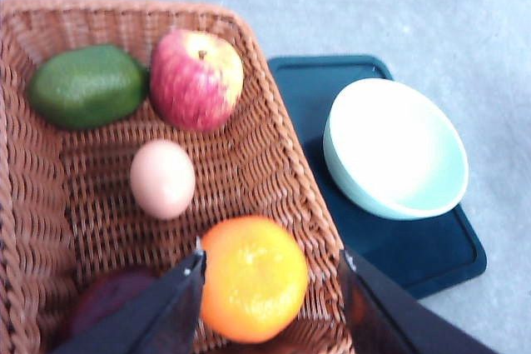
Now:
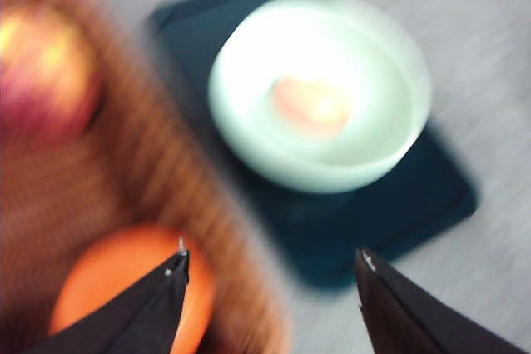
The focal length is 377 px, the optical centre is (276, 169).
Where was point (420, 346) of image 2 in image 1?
on the gripper
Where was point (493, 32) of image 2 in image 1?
[498, 144]
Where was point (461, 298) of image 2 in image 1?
hidden
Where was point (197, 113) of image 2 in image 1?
hidden
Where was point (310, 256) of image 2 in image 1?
hidden
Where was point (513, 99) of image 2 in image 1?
[511, 196]
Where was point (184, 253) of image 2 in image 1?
on the gripper
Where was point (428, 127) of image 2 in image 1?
hidden
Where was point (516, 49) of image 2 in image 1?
[514, 161]
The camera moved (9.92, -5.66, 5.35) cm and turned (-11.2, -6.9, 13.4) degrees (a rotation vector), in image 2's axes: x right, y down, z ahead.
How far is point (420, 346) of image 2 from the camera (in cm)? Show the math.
In image 1: it moves with the camera, so can't triangulate
Estimated depth ≈ 8.2 cm
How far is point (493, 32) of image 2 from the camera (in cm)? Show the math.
In image 1: (498, 144)
Lens distortion: small
With the camera's turn undone = (498, 144) rotated by (11.2, 6.9, -13.4) degrees = (554, -2)
Parallax in x = 554 - 493 = 61 px
Pixels from centre = 554 - 276 = 278 px
Depth = (focal length * move right - pixels from centre * move ahead) / parallax = (377 * 9.92 - 278 * 5.35) / 61 = (3739.84 - 1487.3) / 61 = 2252.54 / 61 = 36.9 cm
